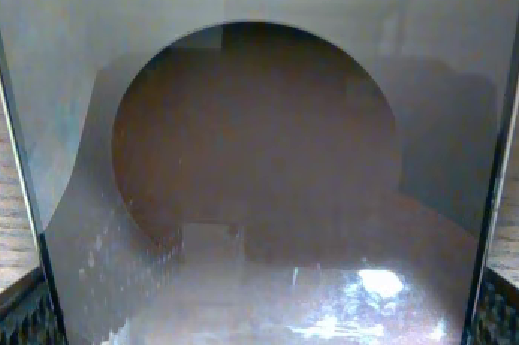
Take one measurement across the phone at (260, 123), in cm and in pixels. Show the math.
True span ≈ 8.6 cm
Edge pixels: (9, 123), (512, 123)
Apparent span = 512 - 9 = 503 px
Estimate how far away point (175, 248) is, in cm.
9.3
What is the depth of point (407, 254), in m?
0.09
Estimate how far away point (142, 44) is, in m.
0.08
